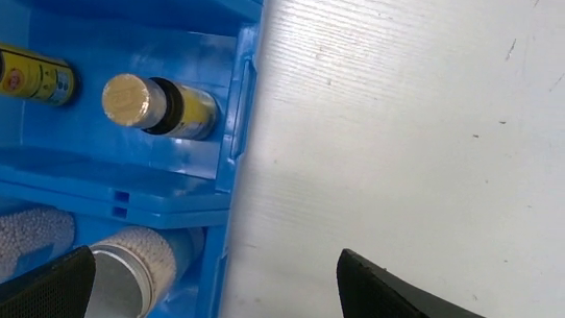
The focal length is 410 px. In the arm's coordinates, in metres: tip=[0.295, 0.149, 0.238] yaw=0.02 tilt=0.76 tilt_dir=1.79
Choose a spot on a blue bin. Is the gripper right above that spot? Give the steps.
Blue bin: pixel (176, 18)
Where the gripper would land: (270, 195)
Error right in the image: about -0.071 m
Error up in the image: about 0.140 m
Image right, in the arm's axes = (cos(yaw), sin(yaw)) = (cos(0.02), sin(0.02)) = (1.000, 0.020)
Image up, in the arm's axes = (-sin(yaw), cos(yaw)) = (-0.020, 1.000)
Move = error right * image right + error up * image up = -0.071 * (1.000, 0.020) + 0.140 * (-0.020, 1.000) = (-0.074, 0.139) m
Target = tip + move = (0.295, 0.149) + (-0.074, 0.139) = (0.221, 0.288) m
Length of the move = sqrt((-0.074)^2 + 0.139^2) = 0.157 m
Lined up (within 0.02 m)? 0.157 >= 0.02, so no
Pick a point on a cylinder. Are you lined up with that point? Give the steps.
Cylinder: pixel (140, 260)
Where the gripper would land: (270, 195)
Error right in the image: about -0.067 m
Error up in the image: about -0.028 m
Image right, in the arm's axes = (cos(yaw), sin(yaw)) = (cos(0.02), sin(0.02)) = (1.000, 0.020)
Image up, in the arm's axes = (-sin(yaw), cos(yaw)) = (-0.020, 1.000)
Move = error right * image right + error up * image up = -0.067 * (1.000, 0.020) + (-0.028) * (-0.020, 1.000) = (-0.066, -0.029) m
Target = tip + move = (0.295, 0.149) + (-0.066, -0.029) = (0.229, 0.120) m
Length of the move = sqrt((-0.066)^2 + (-0.029)^2) = 0.072 m
Lined up (within 0.02 m)? 0.072 >= 0.02, so no
